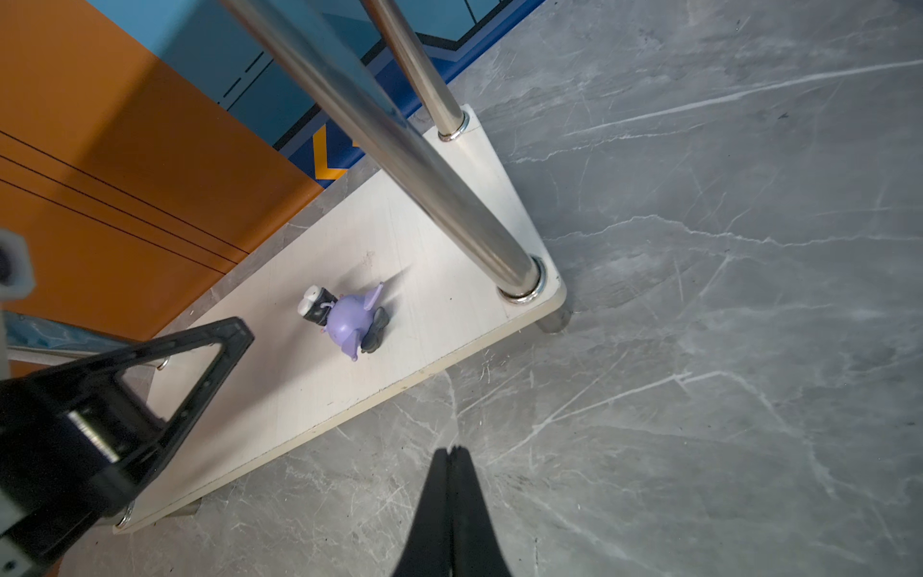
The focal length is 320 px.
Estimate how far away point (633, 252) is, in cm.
23.0
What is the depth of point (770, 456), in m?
0.160
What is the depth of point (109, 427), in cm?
14.6
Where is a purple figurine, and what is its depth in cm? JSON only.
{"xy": [351, 319], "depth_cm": 21.8}
